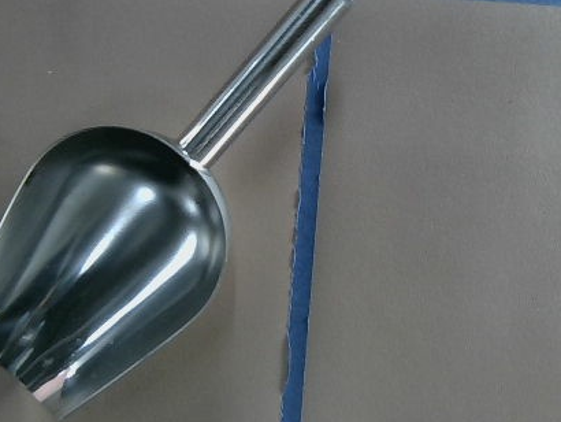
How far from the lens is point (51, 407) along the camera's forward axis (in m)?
0.31

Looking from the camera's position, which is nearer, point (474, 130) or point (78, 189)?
point (78, 189)

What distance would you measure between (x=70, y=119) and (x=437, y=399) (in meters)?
0.23

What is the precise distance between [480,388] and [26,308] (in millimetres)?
222

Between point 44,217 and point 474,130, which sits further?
point 474,130

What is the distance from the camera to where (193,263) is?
28.8cm

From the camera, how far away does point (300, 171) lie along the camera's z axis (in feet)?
1.04

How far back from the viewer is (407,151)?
0.31 meters

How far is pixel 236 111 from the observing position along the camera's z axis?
0.27 meters

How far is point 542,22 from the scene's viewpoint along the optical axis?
31.1 cm

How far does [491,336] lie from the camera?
0.31 meters

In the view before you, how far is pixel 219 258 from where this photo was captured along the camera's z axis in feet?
0.93

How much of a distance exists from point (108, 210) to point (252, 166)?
0.07 metres

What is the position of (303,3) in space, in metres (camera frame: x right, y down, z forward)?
(0.009, -0.085, 0.261)

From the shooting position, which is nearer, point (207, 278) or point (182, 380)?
point (207, 278)

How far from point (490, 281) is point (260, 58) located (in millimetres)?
158

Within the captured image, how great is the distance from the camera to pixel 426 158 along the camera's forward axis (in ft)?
1.03

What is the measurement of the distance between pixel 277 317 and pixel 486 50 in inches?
6.66

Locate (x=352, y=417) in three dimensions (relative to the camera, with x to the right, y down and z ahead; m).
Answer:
(0.036, 0.104, 0.317)

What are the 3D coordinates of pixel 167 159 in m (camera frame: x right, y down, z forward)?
(-0.048, -0.022, 0.274)

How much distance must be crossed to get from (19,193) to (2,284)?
1.72 inches
